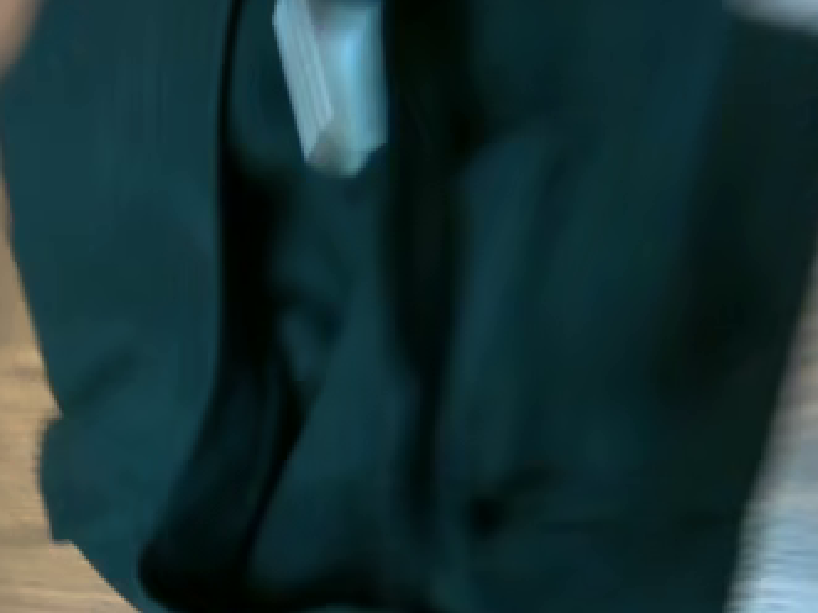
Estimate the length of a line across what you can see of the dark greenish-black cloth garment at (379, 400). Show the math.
Physical span ≈ 22.4 cm
Endpoints: (60, 400), (774, 400)
Span in pixels = 774 − 60 = 714 px
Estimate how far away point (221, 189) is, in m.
0.228
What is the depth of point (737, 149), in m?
0.180
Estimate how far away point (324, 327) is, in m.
0.227
